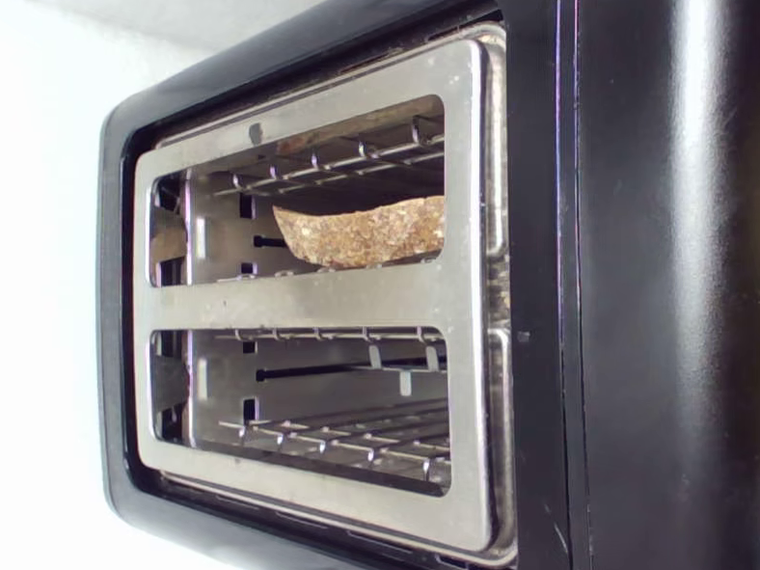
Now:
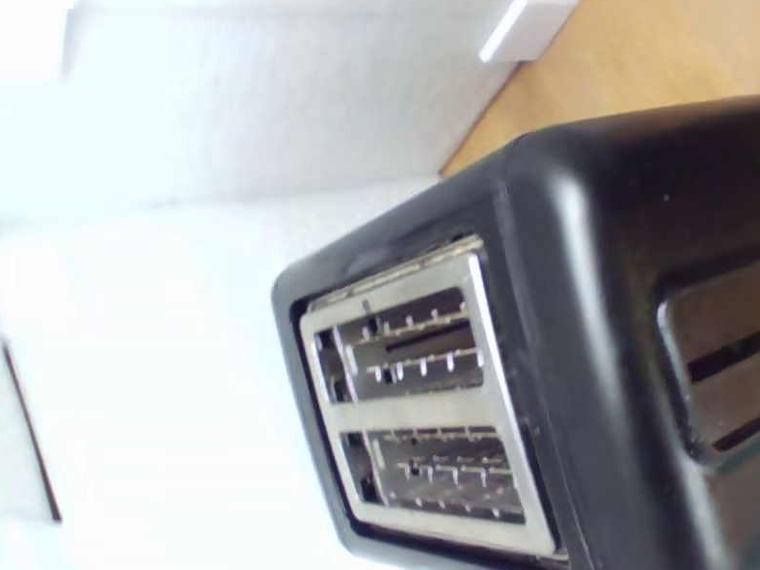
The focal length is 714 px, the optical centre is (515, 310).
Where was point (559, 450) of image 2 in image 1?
[565, 372]
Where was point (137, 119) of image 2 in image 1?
out of view
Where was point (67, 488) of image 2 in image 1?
out of view
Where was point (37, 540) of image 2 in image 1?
out of view
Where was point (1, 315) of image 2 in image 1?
out of view
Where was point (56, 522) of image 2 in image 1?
out of view
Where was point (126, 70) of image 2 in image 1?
out of view
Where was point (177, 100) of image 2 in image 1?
out of view
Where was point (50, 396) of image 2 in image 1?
out of view
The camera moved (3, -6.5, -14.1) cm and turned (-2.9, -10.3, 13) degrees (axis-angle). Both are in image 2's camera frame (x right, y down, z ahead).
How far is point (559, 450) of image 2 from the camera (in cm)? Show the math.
Same point in image 1: (565, 372)
Lens distortion: small
Without the rotation = (565, 372) rotated by (2.9, 10.3, -13) degrees = (705, 309)
Parallax in x = 705 - 559 = 146 px
Pixels from centre = 705 - 515 = 190 px
Depth = (focal length * move right - pixels from centre * move ahead) / parallax = (714 * 3 - 190 * (-14.1)) / 146 = (2142 - (-2679)) / 146 = 4821 / 146 = 33.0 cm
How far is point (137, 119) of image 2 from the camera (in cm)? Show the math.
Same point in image 1: out of view, so can't triangulate
Depth: about 54.3 cm
